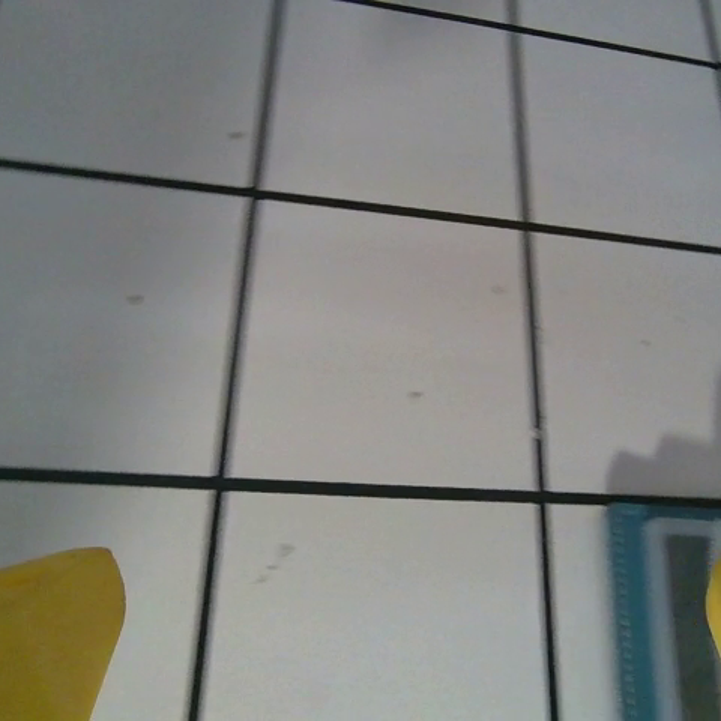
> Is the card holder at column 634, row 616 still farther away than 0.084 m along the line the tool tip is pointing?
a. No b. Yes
a. No
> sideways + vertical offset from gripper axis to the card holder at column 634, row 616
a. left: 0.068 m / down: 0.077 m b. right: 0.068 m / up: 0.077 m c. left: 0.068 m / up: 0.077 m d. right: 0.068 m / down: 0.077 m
d. right: 0.068 m / down: 0.077 m
